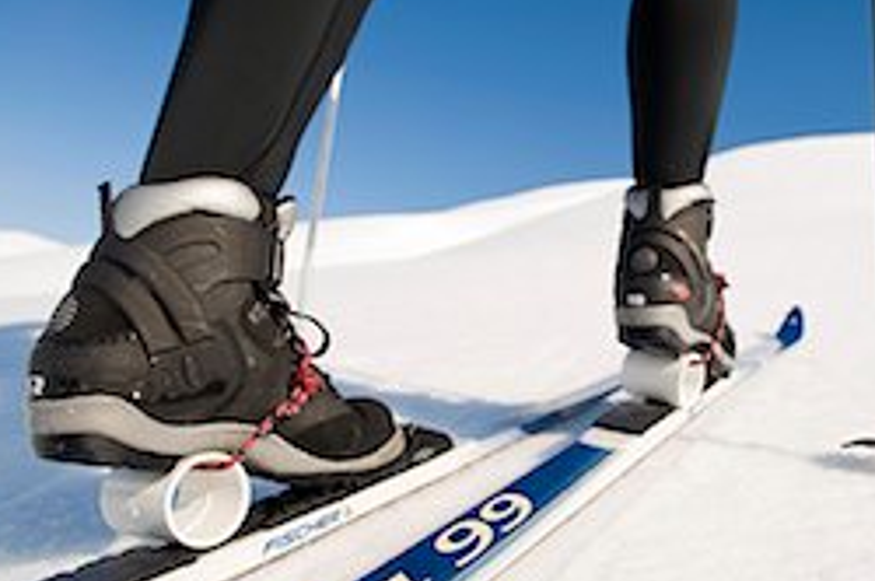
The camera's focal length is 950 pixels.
[request] Could you tell me the width of the ski pole at [320, 183]?
[reply] Approx. 0.017m.
[request] Please estimate how far the ski pole at [320, 183] lies from the boot sole at [176, 442].
[reply] Approx. 0.849m.
[request] So how far away from us is the black ski boot at [194, 348] in this picture?
[reply] Approx. 0.679m.
[request] Which of the ski pole at [320, 183] and the boot sole at [176, 442] is at the front, depth-wise?
[reply] The boot sole.
